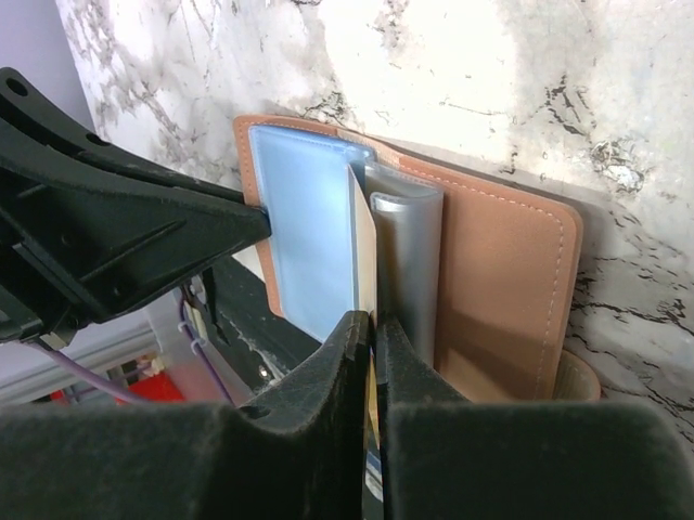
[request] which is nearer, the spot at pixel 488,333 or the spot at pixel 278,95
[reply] spot at pixel 488,333
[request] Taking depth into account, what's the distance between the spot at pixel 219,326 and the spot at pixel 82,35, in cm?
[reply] 32.4
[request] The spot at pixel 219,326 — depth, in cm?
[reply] 40.0
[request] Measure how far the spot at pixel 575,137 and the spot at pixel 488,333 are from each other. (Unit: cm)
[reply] 5.9
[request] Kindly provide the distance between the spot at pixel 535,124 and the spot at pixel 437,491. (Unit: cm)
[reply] 9.8
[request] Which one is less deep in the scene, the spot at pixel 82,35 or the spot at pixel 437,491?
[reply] spot at pixel 437,491
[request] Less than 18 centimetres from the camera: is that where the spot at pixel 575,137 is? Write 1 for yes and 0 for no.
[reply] 1
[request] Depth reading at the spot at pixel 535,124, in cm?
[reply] 10.6
